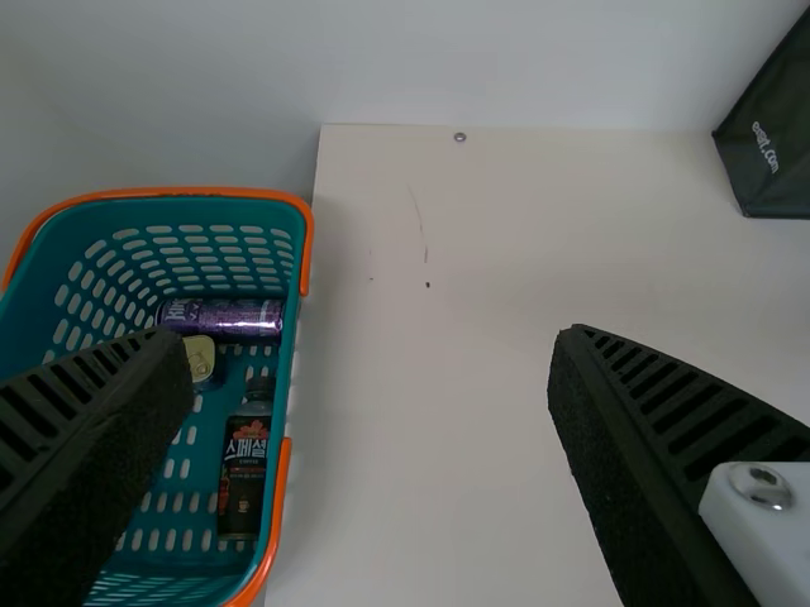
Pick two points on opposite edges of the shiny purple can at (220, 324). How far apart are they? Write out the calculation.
Real span ≈ 4.8 cm
Edges: (220, 300), (220, 340)
Span in pixels = 340 - 300 = 40 px
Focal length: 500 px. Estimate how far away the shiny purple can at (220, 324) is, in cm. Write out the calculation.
Distance from the camera = focal length × real span / span in pixels = 500 × 4.8 / 40 = 60.0 cm
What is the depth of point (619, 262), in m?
0.521
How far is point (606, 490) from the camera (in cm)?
8.3
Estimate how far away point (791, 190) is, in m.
0.515
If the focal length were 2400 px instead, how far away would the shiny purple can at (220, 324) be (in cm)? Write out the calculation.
Distance from the camera = focal length × real span / span in pixels = 2400 × 4.8 / 40 = 288.0 cm
